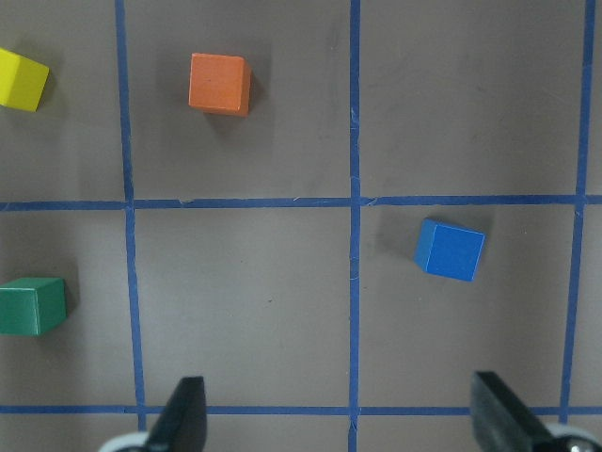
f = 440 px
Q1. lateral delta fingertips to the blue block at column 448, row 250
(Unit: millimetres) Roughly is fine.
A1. 127 millimeters to the right

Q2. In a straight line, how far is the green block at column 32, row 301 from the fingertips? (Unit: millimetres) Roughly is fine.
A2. about 402 millimeters

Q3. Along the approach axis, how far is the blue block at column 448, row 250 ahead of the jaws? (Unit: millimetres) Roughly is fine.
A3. about 264 millimeters

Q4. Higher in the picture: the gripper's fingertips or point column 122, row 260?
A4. point column 122, row 260

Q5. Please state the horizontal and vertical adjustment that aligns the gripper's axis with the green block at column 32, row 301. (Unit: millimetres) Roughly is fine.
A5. 287 millimeters to the left / 50 millimeters down

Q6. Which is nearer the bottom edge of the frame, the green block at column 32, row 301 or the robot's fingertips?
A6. the robot's fingertips

